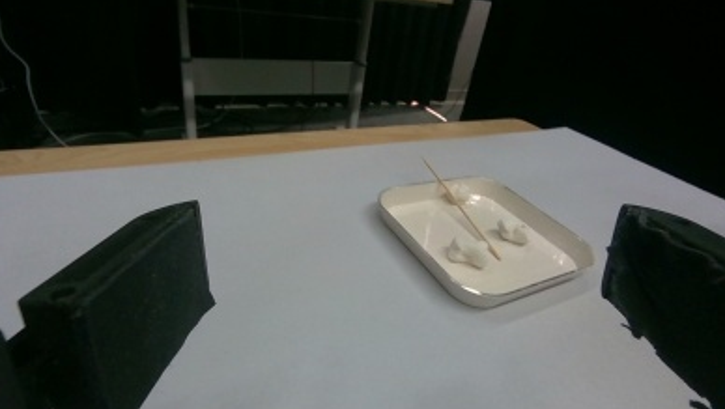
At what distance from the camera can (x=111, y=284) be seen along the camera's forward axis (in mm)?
59

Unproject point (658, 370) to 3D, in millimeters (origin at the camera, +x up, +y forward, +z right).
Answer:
(-109, 262, 194)

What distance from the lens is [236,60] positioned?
166.4 centimetres

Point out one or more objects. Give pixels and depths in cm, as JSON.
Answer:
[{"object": "thin wooden stick", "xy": [458, 206], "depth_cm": 40.2}]

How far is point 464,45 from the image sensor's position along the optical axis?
8.727 feet

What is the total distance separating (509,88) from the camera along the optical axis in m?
1.33

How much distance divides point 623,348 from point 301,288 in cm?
22.4

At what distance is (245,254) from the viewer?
301 mm

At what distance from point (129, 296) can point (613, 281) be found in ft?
0.30

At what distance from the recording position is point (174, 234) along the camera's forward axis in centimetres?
7.5

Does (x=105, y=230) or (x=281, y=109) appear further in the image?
(x=281, y=109)

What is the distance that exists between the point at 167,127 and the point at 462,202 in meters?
1.76

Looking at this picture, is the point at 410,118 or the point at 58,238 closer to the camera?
the point at 58,238

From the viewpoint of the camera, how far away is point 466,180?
422mm

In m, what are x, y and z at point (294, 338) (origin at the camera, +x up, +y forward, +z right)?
(-0.081, 0.244, -0.041)

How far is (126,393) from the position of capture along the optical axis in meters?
0.06

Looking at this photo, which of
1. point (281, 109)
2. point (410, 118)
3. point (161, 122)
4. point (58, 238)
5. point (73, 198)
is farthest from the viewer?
point (410, 118)

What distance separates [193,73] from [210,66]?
0.235ft
